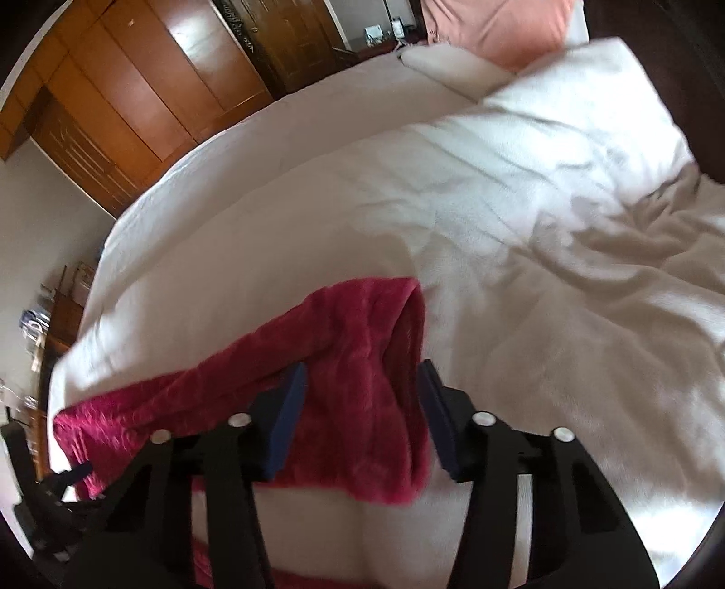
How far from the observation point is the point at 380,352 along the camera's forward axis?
0.631ft

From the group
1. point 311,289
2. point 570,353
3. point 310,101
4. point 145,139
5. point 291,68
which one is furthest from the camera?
point 291,68

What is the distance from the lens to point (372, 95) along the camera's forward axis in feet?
2.395

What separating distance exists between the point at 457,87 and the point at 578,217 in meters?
0.638

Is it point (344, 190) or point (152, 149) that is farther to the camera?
point (152, 149)

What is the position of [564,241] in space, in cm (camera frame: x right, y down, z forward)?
(20.1, -5.7, 21.9)

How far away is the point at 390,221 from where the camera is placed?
278mm

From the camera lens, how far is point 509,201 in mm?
249

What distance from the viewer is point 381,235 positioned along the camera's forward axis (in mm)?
276

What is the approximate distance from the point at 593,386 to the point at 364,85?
1.072 m

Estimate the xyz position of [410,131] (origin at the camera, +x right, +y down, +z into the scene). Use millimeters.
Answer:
(64, -214, 310)

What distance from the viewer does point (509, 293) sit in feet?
0.706

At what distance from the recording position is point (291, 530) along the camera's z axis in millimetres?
199

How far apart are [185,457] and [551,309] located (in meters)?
0.244

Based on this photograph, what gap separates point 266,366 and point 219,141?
1.219m

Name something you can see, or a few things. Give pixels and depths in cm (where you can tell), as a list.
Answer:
- wooden wardrobe (149, 100)
- white duvet (499, 226): 24.5 cm

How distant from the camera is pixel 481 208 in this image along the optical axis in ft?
0.837

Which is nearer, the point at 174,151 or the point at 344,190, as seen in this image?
the point at 344,190
